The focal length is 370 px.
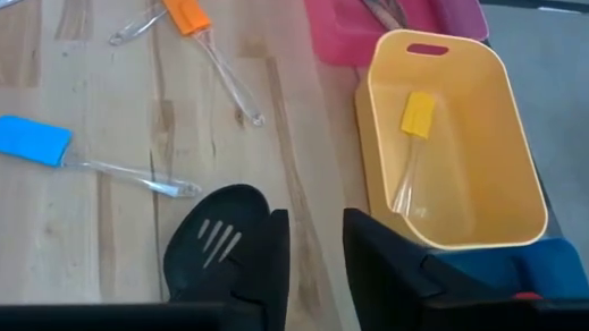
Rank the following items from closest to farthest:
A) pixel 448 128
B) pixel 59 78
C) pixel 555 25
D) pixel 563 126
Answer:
pixel 59 78 → pixel 448 128 → pixel 563 126 → pixel 555 25

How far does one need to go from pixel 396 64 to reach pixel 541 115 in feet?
5.813

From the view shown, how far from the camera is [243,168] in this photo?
1.125 feet

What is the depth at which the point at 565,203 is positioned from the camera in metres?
1.645

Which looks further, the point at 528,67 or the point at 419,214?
the point at 528,67

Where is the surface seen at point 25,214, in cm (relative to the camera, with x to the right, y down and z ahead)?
(-20.8, 3.8, 27.8)

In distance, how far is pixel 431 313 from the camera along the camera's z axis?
0.058 m

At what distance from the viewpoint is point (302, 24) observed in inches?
16.44

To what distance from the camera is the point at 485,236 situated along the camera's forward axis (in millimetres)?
364

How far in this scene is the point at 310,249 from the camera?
336 millimetres

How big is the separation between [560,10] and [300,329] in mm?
2557

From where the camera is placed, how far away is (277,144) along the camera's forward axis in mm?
360

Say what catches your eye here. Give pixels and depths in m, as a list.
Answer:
- orange spatula [185, 13]: 0.370 m
- blue spatula [30, 143]: 0.290 m
- black slotted spatula [216, 242]: 0.306 m
- small yellow spatula [414, 124]: 0.406 m

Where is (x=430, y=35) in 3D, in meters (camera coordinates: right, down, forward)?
(0.131, -0.125, 0.358)

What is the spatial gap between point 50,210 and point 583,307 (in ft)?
1.090

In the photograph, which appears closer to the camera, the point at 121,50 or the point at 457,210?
the point at 121,50

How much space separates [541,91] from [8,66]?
214.5 cm

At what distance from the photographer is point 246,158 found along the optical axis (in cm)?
34.7
